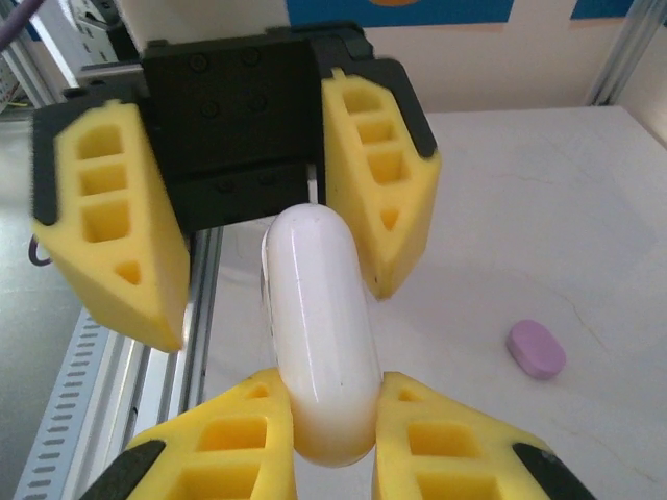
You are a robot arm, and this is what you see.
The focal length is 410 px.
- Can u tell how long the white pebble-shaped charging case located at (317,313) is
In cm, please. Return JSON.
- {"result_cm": 5.5}
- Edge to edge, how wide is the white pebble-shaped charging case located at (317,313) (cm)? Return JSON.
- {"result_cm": 2.0}
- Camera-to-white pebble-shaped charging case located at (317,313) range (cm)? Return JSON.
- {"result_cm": 8.1}
